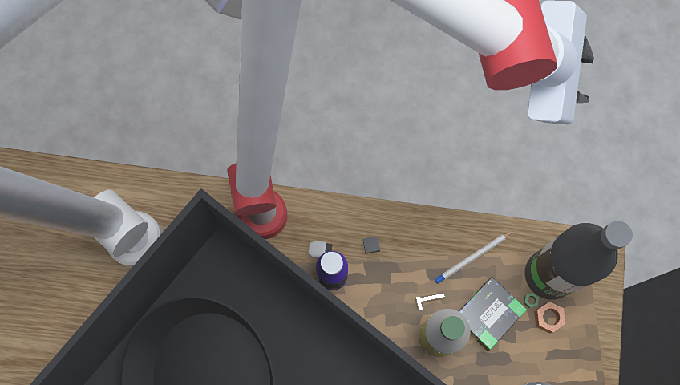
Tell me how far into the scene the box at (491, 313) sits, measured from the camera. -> Approximately 44.3 inches.
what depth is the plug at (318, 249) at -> Approximately 45.8 inches.
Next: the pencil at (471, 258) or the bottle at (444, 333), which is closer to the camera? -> The bottle.
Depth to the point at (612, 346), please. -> Approximately 45.0 inches.
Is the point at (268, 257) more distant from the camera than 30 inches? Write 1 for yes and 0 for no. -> 1
